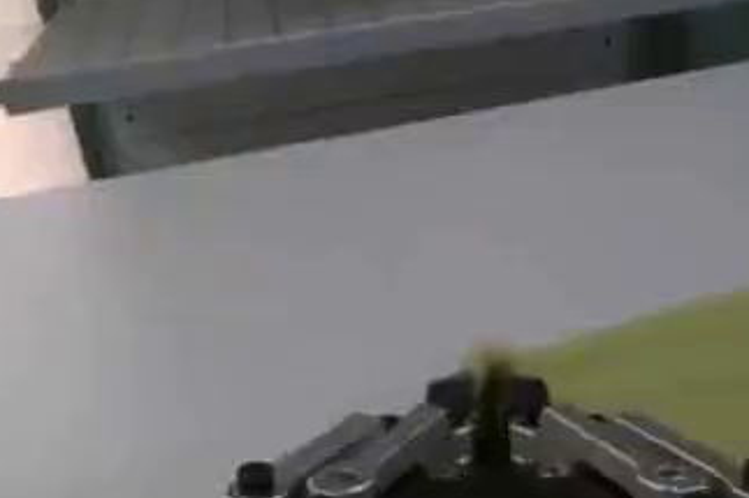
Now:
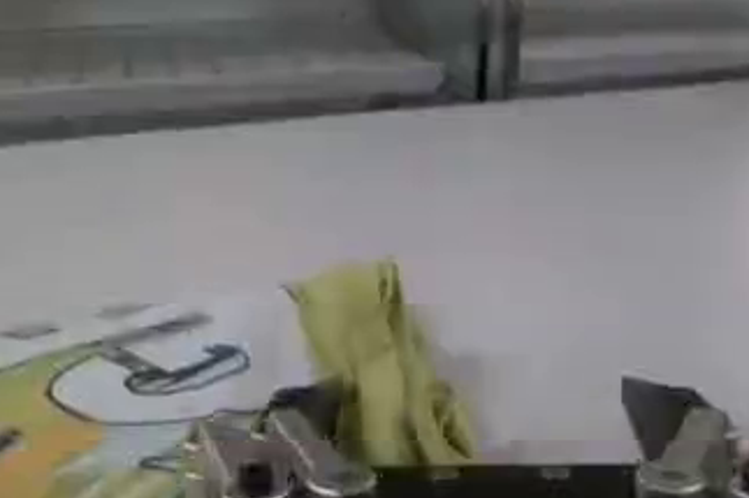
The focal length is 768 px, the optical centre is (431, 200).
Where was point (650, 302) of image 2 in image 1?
out of view
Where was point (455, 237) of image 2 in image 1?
out of view
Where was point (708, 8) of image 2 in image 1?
out of view
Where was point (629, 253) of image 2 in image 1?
out of view
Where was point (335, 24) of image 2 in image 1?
out of view
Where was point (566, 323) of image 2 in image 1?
out of view
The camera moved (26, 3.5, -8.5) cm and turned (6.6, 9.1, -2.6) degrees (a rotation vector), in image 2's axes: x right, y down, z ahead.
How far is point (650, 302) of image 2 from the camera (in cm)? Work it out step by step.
In image 1: out of view, so can't triangulate
Depth by eye ~ 33.3 cm
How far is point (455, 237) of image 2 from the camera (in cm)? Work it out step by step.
In image 1: out of view, so can't triangulate
Depth by eye ~ 39.2 cm
